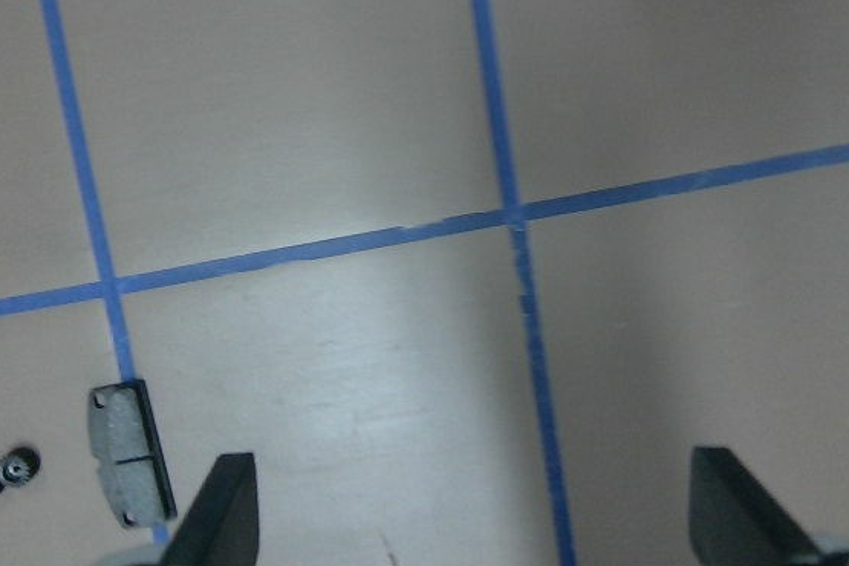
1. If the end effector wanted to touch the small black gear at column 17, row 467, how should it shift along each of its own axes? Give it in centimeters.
Looks like 25.4 cm left, 12.8 cm down and 25.3 cm forward.
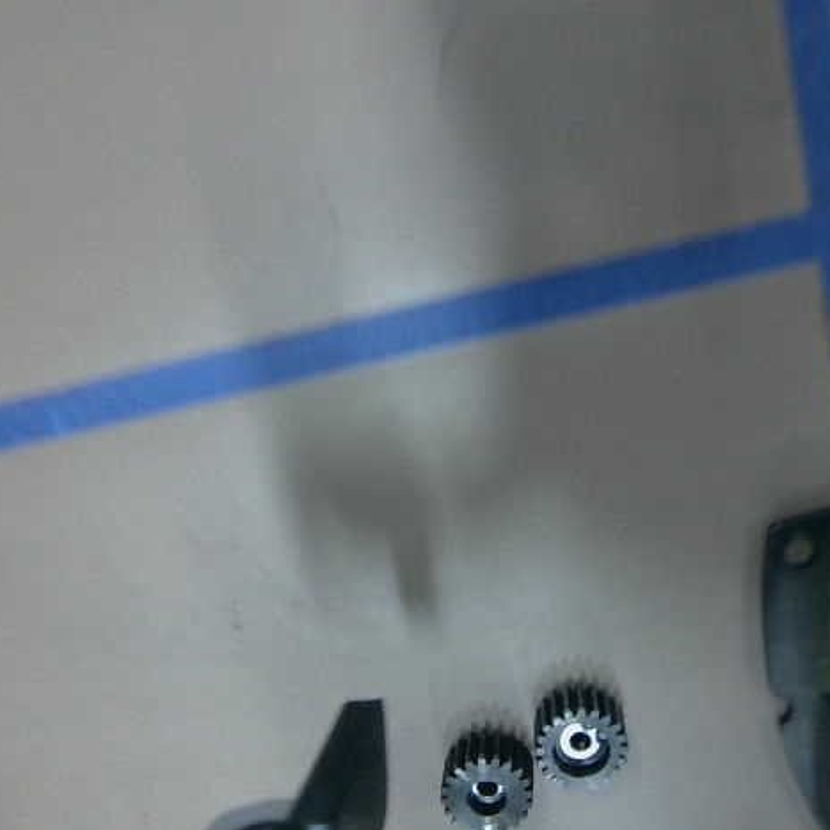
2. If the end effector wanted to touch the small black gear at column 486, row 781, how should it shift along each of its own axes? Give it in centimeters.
Looks like 2.4 cm left, 2.8 cm down and 2.9 cm forward.
